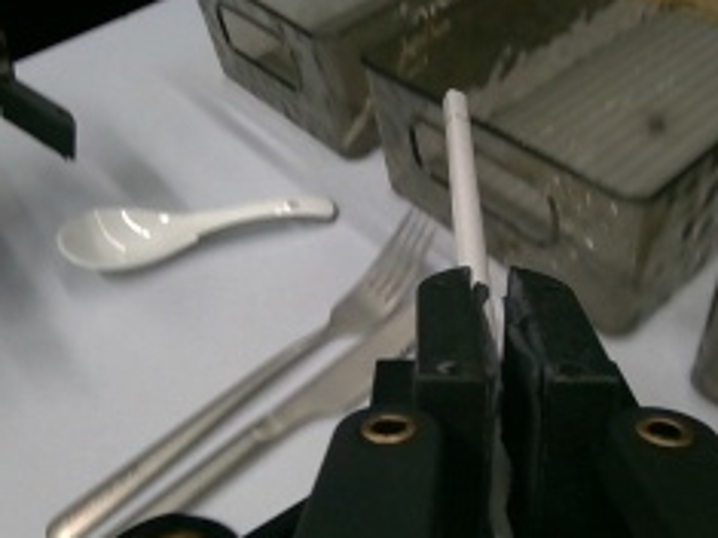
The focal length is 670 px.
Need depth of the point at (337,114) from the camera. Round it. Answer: About 35 centimetres
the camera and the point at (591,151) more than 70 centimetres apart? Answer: Nope
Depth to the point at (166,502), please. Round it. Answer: About 25 centimetres
